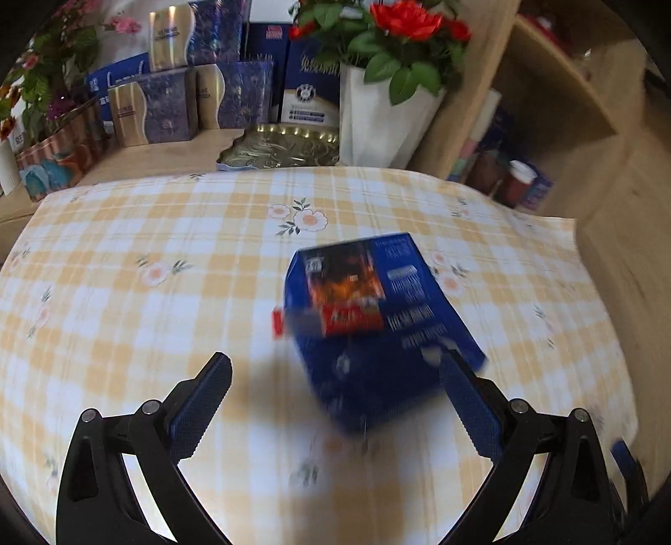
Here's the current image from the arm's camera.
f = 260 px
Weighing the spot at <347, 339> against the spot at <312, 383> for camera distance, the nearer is the spot at <312, 383>.
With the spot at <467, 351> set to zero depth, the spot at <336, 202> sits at 135 mm.
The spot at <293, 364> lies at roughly 188 mm from the camera.
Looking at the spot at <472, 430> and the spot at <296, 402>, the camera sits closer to the spot at <472, 430>.
